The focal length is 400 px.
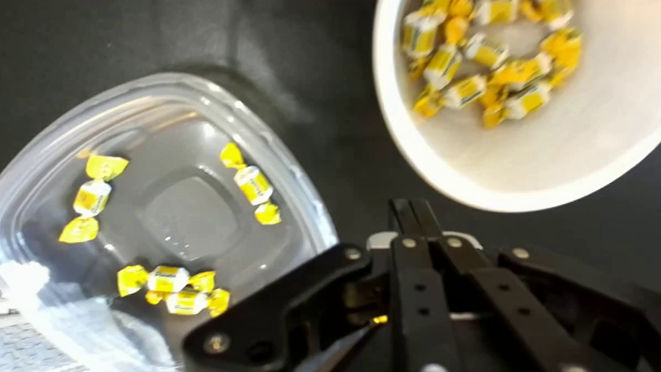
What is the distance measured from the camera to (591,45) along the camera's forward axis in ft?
0.760

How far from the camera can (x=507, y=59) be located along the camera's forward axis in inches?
9.37

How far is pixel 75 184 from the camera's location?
0.874ft

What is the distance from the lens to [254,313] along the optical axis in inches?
3.73

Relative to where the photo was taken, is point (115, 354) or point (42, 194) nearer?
point (42, 194)

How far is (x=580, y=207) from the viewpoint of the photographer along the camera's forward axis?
0.980 feet

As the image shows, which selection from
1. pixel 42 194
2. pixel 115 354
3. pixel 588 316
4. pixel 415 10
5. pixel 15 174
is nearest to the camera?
pixel 588 316

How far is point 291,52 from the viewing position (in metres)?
0.249

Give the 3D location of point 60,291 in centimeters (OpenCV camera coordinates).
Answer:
(-18.8, 7.4, 28.5)

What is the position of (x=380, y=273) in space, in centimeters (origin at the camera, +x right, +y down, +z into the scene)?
(1.5, 2.7, 12.1)

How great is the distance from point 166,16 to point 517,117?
0.217 metres

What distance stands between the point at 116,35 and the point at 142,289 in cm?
16.9

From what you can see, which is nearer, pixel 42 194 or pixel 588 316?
pixel 588 316

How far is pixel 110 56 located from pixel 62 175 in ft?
0.277

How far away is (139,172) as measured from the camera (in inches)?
10.44

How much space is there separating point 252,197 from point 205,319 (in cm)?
10.8

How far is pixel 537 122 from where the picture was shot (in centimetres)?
24.9

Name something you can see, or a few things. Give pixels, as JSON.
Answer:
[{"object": "yellow glint", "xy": [379, 320]}]
